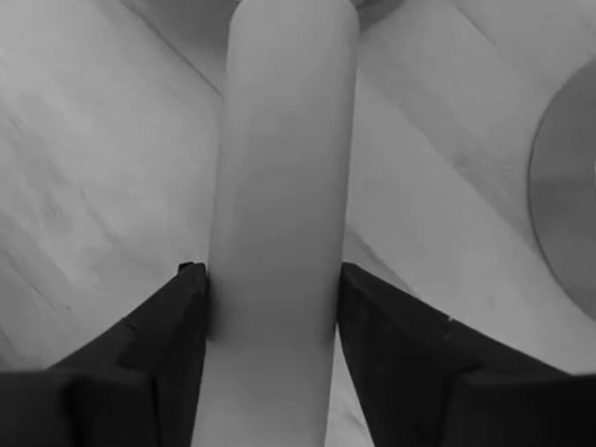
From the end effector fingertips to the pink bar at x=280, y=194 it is 1.0 in.
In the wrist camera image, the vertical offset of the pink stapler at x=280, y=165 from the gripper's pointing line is 1.2 in up.
